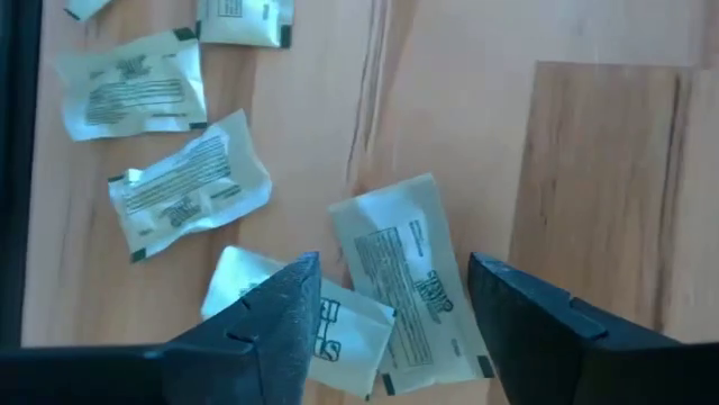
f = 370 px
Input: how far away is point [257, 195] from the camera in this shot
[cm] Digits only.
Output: 12.4
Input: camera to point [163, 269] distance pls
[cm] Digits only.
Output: 13.6
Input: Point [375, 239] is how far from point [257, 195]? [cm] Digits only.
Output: 4.3
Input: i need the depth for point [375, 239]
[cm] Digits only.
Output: 11.5
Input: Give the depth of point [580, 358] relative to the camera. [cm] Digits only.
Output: 6.0
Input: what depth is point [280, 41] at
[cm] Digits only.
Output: 12.0
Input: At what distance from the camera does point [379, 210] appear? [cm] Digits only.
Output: 11.4
